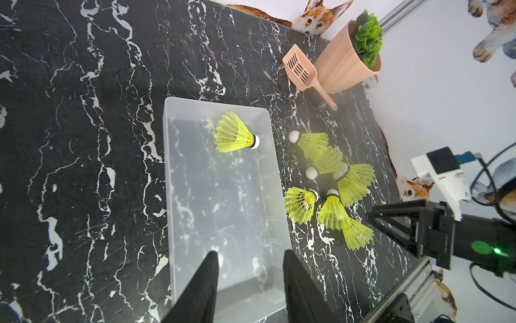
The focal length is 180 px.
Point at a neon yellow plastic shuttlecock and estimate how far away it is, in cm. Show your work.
Location: (353, 177)
Endpoints: (338, 186), (373, 174)
Size in the image = sqrt((373 - 338)**2 + (186 - 174)**2) = 37 px
Actual size ~ 9.5 cm
Depth = focal length * actual size / size in the image = 180 * 9.5 / 37 = 46.2 cm
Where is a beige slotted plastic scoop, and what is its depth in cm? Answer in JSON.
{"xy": [300, 69], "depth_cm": 49.3}
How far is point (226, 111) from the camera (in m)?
0.300
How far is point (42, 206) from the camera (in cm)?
20.2
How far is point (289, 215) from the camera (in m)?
0.355
